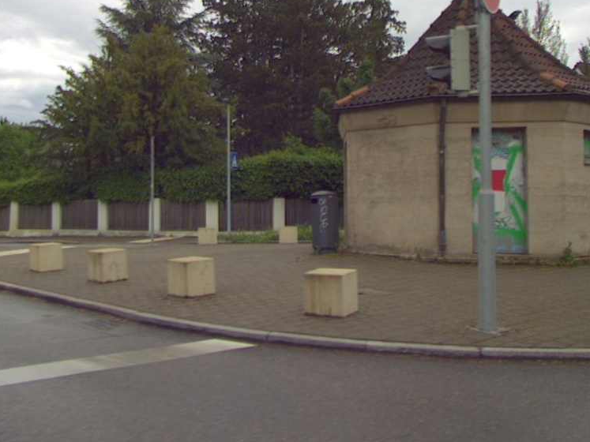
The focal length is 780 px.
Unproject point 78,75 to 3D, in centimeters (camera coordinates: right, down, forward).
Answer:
(-945, -614, 3326)

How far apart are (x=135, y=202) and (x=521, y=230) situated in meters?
23.1

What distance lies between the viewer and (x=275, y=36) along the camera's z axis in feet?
149

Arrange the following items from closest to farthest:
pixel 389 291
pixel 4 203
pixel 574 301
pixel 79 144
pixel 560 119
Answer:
pixel 574 301 < pixel 389 291 < pixel 560 119 < pixel 79 144 < pixel 4 203

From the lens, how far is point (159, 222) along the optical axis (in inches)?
1294

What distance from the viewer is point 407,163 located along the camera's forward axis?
526 inches

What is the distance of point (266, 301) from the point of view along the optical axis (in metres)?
9.23

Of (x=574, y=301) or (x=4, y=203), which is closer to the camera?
(x=574, y=301)

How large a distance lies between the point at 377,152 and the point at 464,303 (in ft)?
16.9

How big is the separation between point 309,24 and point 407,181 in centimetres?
3194

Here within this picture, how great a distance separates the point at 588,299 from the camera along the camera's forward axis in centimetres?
947

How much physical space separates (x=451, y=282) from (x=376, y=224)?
11.1 ft

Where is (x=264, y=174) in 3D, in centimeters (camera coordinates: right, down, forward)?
(-129, -186, 3251)

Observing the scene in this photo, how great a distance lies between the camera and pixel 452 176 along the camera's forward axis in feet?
42.4

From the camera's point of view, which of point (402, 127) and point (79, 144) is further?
point (79, 144)

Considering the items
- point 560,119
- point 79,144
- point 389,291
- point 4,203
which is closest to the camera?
point 389,291

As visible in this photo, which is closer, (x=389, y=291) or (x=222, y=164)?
(x=389, y=291)

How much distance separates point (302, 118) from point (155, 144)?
1520cm

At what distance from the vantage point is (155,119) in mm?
33870

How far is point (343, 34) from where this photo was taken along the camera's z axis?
4419 centimetres

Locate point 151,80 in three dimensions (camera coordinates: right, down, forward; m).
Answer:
(-6.43, -6.04, 34.26)

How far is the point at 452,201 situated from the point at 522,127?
1613mm

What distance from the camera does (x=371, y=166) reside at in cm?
1392
